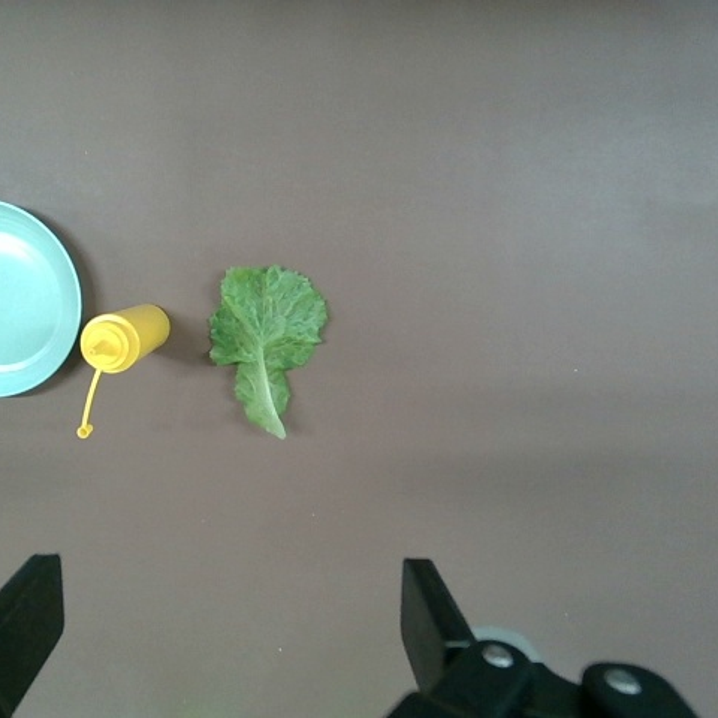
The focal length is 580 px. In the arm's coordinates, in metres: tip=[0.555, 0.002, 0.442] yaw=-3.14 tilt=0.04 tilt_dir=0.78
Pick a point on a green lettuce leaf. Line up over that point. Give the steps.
Green lettuce leaf: pixel (268, 338)
Where the gripper would land: (274, 358)
Error right in the picture: about -0.005 m
Error up in the picture: about 0.021 m
Picture right, in the arm's axes = (cos(yaw), sin(yaw)) = (cos(-3.14), sin(-3.14)) = (-1.000, -0.002)
Picture up, in the arm's axes = (-sin(yaw), cos(yaw)) = (0.002, -1.000)
Move = error right * picture right + error up * picture up = -0.005 * (-1.000, -0.002) + 0.021 * (0.002, -1.000) = (0.005, -0.021) m
New position = tip + move = (0.555, 0.002) + (0.005, -0.021) = (0.560, -0.019) m
Length of the move = sqrt(0.005^2 + (-0.021)^2) = 0.022 m
Lined up already (within 0.02 m)? 0.022 >= 0.02, so no
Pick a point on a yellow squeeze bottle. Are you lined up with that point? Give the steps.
Yellow squeeze bottle: pixel (124, 338)
Where the gripper would land: (274, 358)
Error right in the picture: about -0.113 m
Error up in the picture: about 0.035 m
Picture right, in the arm's axes = (cos(yaw), sin(yaw)) = (cos(-3.14), sin(-3.14)) = (-1.000, -0.002)
Picture up, in the arm's axes = (-sin(yaw), cos(yaw)) = (0.002, -1.000)
Move = error right * picture right + error up * picture up = -0.113 * (-1.000, -0.002) + 0.035 * (0.002, -1.000) = (0.113, -0.035) m
New position = tip + move = (0.555, 0.002) + (0.113, -0.035) = (0.668, -0.033) m
Length of the move = sqrt(0.113^2 + (-0.035)^2) = 0.118 m
Lined up (within 0.02 m)? 0.118 >= 0.02, so no
